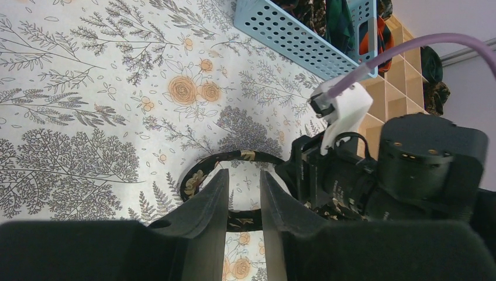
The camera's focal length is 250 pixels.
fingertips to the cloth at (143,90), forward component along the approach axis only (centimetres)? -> roughly 16.0 cm
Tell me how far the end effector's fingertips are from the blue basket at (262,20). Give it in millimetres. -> roughly 299 mm
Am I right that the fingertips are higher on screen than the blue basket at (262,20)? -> no
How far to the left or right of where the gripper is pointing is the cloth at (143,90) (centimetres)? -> 12.5 cm left
